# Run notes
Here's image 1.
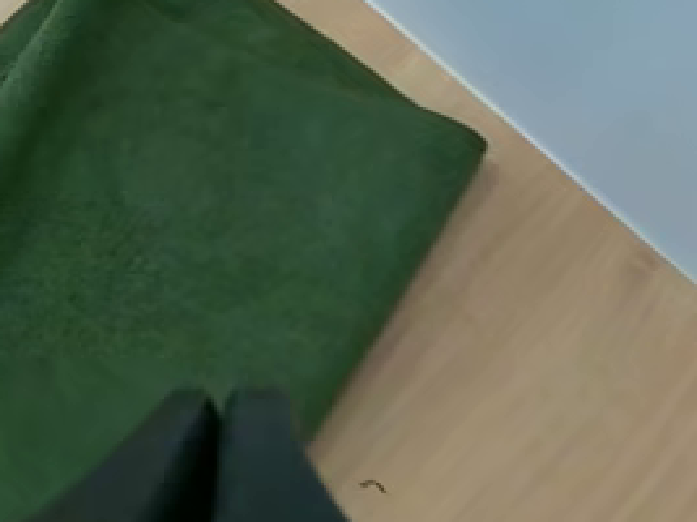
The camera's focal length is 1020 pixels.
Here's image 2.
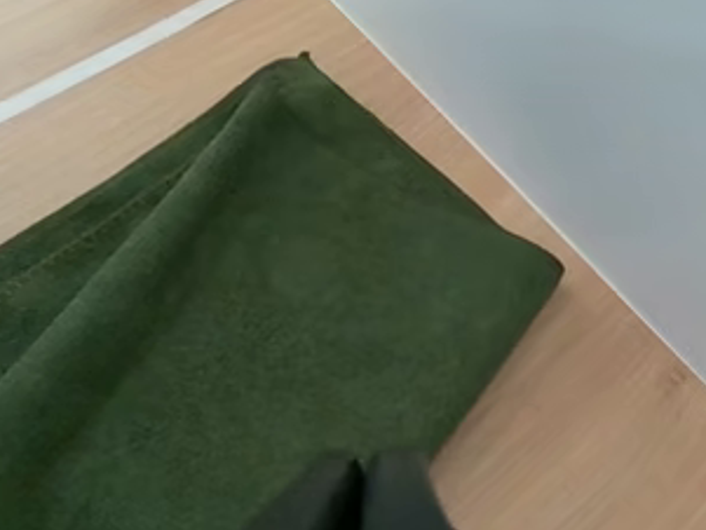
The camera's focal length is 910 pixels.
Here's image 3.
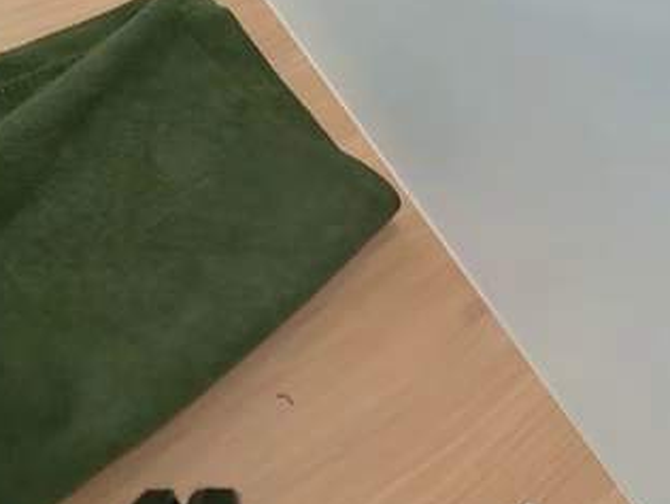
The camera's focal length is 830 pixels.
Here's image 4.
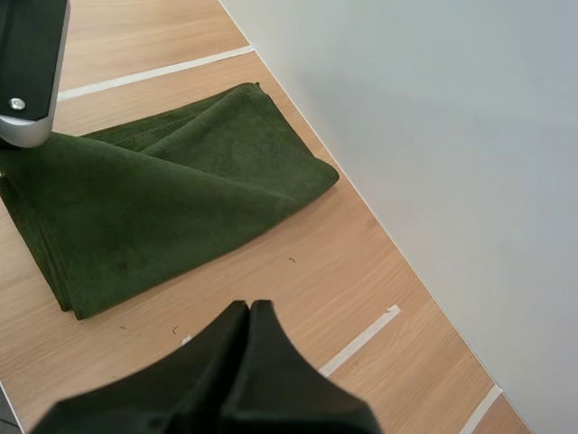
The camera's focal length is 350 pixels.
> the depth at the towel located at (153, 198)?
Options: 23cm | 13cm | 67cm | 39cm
39cm
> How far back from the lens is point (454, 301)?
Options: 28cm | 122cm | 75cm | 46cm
46cm
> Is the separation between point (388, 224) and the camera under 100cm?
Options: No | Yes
Yes
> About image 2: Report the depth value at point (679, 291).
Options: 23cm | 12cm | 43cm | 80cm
43cm
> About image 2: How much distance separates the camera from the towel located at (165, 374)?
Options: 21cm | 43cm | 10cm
43cm
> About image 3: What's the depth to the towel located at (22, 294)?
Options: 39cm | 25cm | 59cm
39cm
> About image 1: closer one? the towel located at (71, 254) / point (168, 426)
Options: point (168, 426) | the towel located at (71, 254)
point (168, 426)
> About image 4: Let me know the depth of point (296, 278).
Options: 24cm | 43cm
43cm
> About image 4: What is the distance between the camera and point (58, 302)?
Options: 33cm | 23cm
33cm
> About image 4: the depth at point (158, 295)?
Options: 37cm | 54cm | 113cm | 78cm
37cm
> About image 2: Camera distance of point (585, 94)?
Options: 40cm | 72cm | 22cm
40cm
